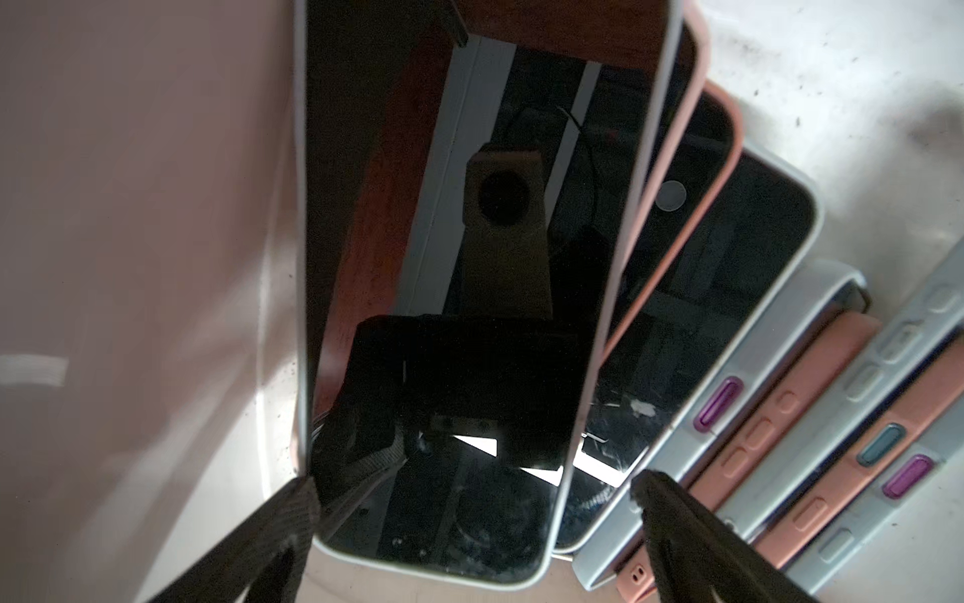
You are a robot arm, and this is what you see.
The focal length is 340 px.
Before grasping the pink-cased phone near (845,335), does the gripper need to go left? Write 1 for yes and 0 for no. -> 0
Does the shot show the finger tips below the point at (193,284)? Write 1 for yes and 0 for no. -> 1
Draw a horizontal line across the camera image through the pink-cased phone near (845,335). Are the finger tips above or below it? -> below
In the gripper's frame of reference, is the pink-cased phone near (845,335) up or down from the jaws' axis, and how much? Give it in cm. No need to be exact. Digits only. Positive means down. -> -3
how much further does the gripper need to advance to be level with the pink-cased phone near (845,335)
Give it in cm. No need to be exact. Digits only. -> 3
